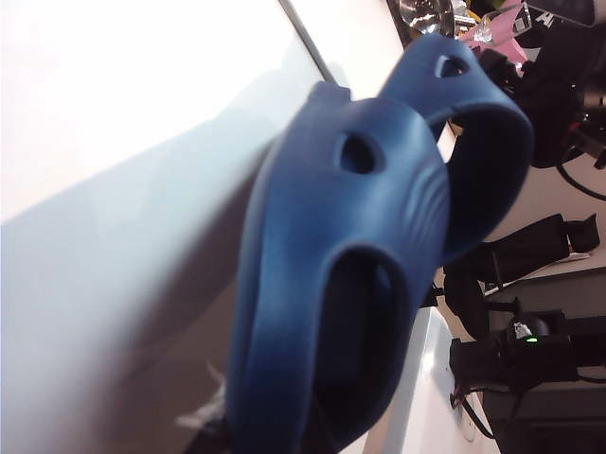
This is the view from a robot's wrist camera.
Point (x=135, y=134) — depth?
8.2 in
Distance of point (x=81, y=108) from the lens?
7.3 in
camera to point (x=331, y=66) distance pls
17.9 in
From the camera's point of view, is point (x=68, y=39) more than 15 in away?
no
